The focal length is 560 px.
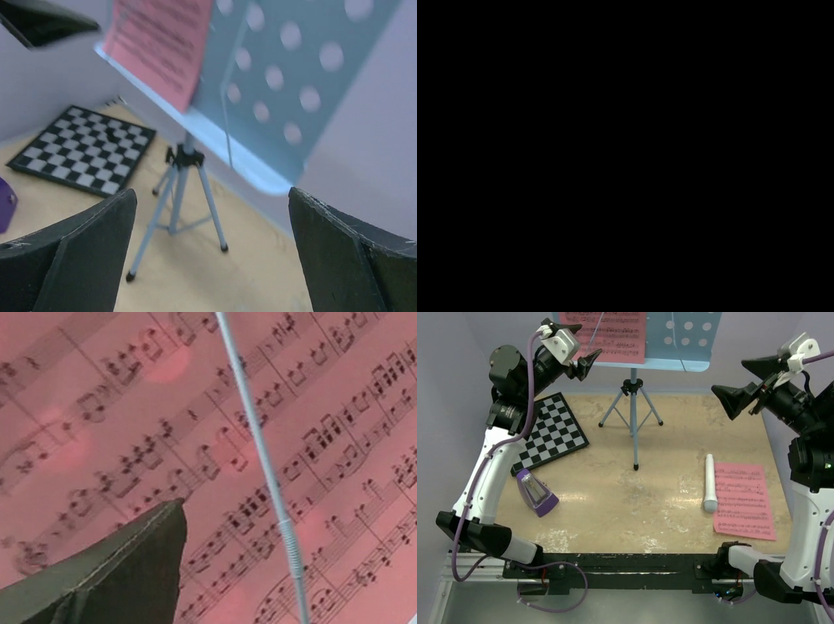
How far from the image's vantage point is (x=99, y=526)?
0.676 ft

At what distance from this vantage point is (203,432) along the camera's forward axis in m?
0.204

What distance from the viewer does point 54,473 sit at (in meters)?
0.197

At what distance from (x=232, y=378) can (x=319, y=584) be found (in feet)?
0.304

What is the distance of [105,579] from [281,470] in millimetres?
123

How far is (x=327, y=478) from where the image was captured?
0.222 m

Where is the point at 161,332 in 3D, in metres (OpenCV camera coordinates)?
(-0.015, -0.045, 0.191)

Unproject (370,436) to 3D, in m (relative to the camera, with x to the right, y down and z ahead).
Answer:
(0.066, -0.013, 0.224)

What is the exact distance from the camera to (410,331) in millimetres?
218

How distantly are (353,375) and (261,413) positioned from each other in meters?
0.041

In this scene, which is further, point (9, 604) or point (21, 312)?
point (21, 312)

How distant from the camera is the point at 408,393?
22.5 cm

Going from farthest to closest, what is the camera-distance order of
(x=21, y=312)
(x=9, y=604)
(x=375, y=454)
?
1. (x=375, y=454)
2. (x=21, y=312)
3. (x=9, y=604)

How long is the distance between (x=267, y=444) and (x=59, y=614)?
0.134 m

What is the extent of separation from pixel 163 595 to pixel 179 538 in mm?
18

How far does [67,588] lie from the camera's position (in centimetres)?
9.7

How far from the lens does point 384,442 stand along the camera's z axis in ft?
0.744

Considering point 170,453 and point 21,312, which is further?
point 170,453

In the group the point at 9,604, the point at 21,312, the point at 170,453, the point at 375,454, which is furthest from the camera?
the point at 375,454

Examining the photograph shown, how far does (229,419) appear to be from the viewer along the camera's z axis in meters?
0.205

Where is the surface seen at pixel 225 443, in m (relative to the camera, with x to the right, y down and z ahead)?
(0.007, -0.009, 0.207)

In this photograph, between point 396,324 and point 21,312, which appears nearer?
point 21,312
